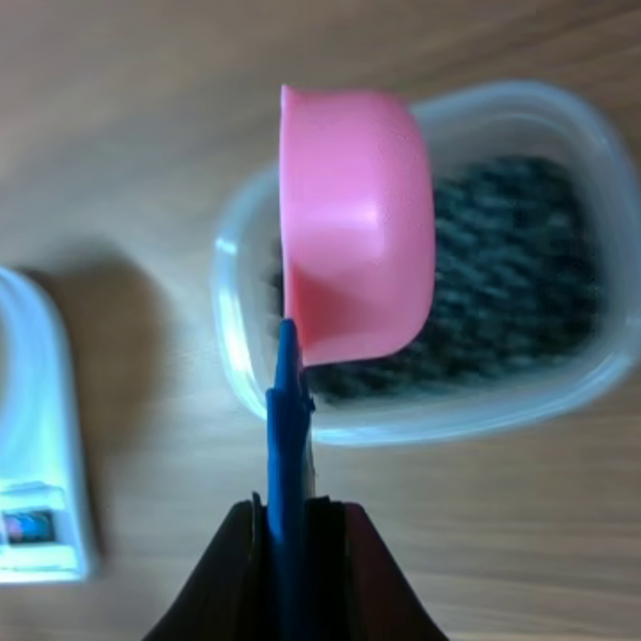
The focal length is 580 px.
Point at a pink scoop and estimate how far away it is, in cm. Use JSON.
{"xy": [357, 202], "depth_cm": 12.7}
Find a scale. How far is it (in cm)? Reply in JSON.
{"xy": [0, 510], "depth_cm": 38.9}
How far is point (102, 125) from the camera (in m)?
0.395
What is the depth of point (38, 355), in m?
0.370
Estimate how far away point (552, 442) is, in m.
0.254
